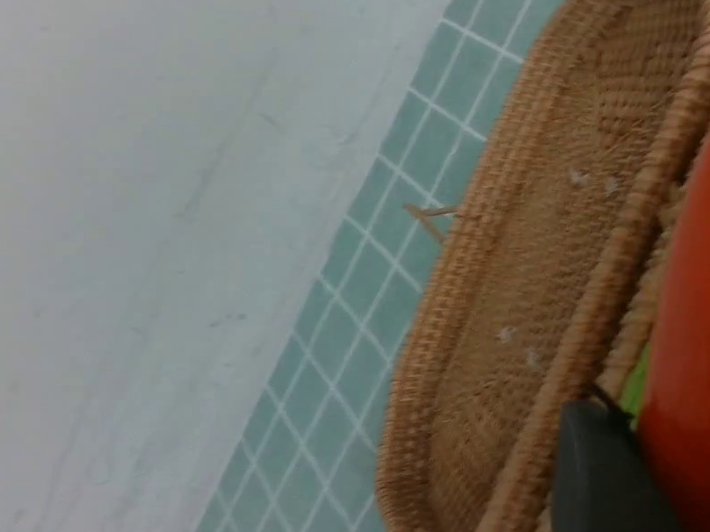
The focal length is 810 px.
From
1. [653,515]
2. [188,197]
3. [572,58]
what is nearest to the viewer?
[653,515]

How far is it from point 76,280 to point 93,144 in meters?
0.09

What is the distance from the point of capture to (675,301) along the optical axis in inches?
3.67

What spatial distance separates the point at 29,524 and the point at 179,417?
12.4 centimetres

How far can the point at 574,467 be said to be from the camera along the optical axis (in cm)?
9.8

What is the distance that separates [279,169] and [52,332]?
0.18m

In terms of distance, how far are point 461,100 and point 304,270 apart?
0.563ft

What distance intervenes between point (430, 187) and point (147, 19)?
20.1cm

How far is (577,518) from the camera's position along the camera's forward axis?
3.31 inches

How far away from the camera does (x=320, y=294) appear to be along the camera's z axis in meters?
0.61

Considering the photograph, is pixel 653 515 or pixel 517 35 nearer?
pixel 653 515

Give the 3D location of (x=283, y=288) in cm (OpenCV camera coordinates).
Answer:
(-5.2, 1.7, 60.3)

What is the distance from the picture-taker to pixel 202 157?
0.53m

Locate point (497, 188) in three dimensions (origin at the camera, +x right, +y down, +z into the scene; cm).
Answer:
(7.9, -4.3, 44.7)

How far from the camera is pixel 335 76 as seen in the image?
0.55 meters

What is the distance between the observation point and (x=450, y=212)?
0.47m

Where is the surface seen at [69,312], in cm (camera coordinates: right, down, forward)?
(-18.2, 3.0, 53.2)

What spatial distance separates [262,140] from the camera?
21.35 inches

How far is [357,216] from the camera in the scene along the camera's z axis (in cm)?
59.3

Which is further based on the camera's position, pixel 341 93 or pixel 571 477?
pixel 341 93

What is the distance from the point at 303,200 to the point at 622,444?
1.612 feet

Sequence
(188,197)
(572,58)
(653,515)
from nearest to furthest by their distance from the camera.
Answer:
(653,515), (572,58), (188,197)

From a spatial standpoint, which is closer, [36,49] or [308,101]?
[36,49]
